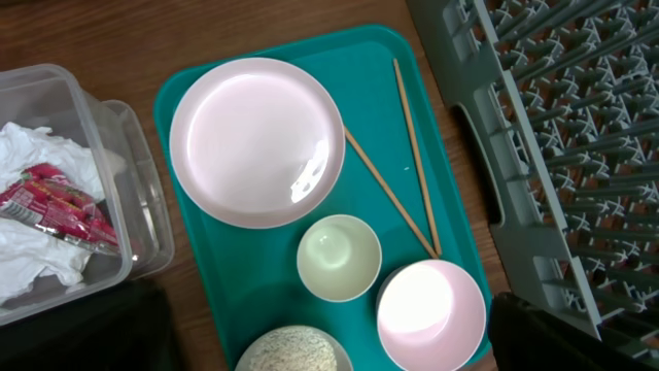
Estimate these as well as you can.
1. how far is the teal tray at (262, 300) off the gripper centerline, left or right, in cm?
Left by 7.5 centimeters.
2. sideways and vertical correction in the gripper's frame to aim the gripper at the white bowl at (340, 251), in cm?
Right by 1.1 centimeters, then down by 16.0 centimeters.
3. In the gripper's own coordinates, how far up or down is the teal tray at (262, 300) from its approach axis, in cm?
Down by 20.2 centimeters.
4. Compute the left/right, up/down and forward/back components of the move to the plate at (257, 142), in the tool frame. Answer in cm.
Left by 8.1 centimeters, then down by 4.8 centimeters, then forward by 28.4 centimeters.
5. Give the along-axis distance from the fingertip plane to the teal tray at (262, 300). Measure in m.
~0.204 meters.
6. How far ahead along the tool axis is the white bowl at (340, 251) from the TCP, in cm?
~23.6 centimeters.
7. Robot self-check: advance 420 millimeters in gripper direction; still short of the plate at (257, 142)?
No.
